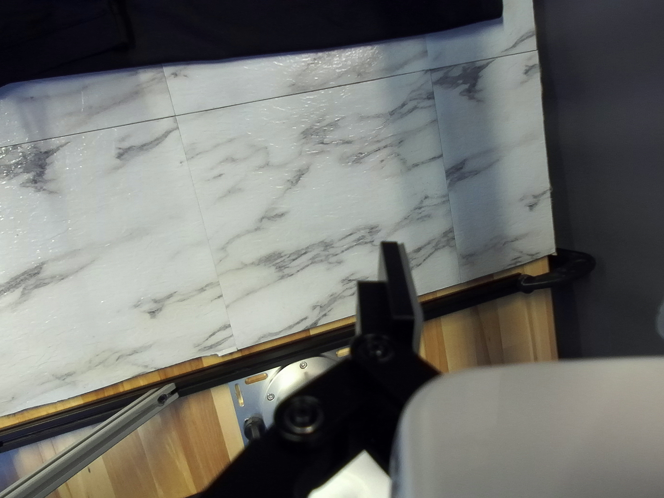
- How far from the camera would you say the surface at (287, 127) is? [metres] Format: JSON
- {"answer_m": 0.554}
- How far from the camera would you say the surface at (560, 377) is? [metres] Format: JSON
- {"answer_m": 0.077}
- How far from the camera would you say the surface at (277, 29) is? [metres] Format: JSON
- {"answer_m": 0.527}
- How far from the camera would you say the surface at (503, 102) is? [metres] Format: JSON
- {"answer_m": 0.624}
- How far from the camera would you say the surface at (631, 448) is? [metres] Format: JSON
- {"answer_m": 0.066}
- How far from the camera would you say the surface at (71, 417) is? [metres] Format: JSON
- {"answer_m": 0.531}
